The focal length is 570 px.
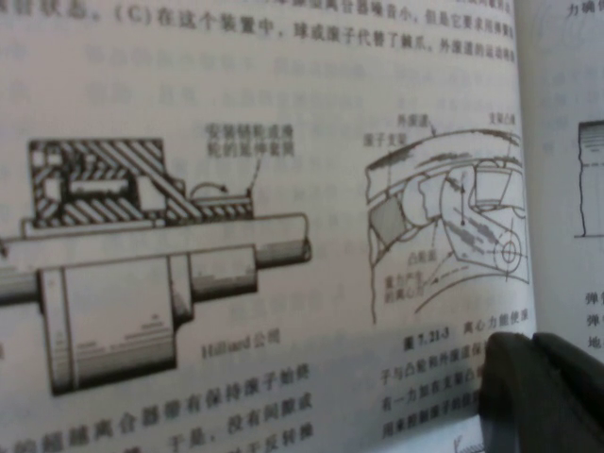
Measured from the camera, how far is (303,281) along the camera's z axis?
0.122m

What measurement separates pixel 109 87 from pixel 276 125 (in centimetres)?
3.4

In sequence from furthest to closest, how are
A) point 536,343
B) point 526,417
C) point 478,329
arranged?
point 478,329
point 536,343
point 526,417

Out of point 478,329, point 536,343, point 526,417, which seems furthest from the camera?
point 478,329

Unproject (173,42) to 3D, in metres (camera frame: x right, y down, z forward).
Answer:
(-0.025, -0.037, 0.112)

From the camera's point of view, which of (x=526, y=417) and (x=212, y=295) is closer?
(x=526, y=417)

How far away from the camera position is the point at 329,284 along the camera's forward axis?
0.125 m

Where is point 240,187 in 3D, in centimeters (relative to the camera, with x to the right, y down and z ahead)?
(-1.2, -1.0, 11.6)

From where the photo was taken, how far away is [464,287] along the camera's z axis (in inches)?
5.67

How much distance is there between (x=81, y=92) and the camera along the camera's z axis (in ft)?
0.344

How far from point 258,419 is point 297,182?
1.97 inches

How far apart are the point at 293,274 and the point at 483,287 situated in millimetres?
56

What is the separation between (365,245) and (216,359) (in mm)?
42

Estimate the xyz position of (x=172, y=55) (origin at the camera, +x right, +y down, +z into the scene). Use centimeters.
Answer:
(-2.5, -3.5, 11.2)

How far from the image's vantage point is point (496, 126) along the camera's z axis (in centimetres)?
14.9

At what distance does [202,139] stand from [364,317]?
5.3 cm

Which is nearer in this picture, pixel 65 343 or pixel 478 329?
pixel 65 343

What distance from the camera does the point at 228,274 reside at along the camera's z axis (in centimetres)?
11.4

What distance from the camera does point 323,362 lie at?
0.405 ft

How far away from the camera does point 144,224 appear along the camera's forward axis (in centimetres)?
10.8

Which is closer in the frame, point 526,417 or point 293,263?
point 526,417

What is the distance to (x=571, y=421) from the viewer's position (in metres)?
0.079
